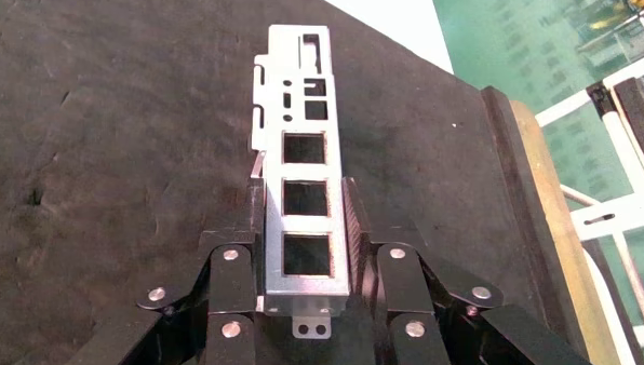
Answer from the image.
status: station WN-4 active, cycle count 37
**Question:** Would the surface at (37, 135) be more than 9 cm from the camera in this shot? Return JSON.
**Answer:** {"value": true}

**Question:** Tell me the distance from the viewpoint to the surface at (53, 219). Measure in cm. Return JSON.
**Answer:** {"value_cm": 13.2}

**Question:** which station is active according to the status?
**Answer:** The active station is WN-4.

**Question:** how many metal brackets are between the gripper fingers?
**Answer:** just one

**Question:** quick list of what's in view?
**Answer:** A silver metal bracket with cutouts, a black gripper, a dark work surface with a wooden edge, a green floor and some white framing.

**Question:** Which of the spot near (32, 144) and the surface at (310, 66) is at the greater distance from the camera? Return JSON.
**Answer:** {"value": "surface at (310, 66)"}

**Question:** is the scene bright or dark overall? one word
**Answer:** Bright

